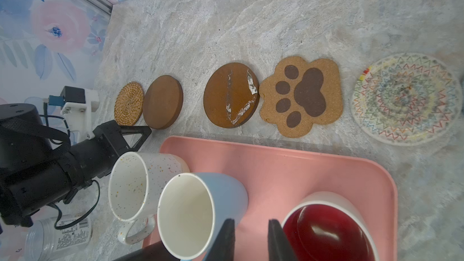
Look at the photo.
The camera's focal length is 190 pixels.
**Tell me whether the speckled cream mug at (149, 179) needs to go down or up in the image to reach the cork paw coaster at (301, 94).
A. up
B. down**
A

**Is the speckled cream mug at (149, 179) down or up from the plain brown coaster at (230, 94), going by the image?
A. down
B. up**
A

**Is the cork paw coaster at (301, 94) too wide to fit between gripper fingers opened all the way to 6 cm?
A. Yes
B. No**
A

**To end up at the plain brown coaster at (230, 94), should the cork paw coaster at (301, 94) be nudged left or right?
A. right
B. left**
B

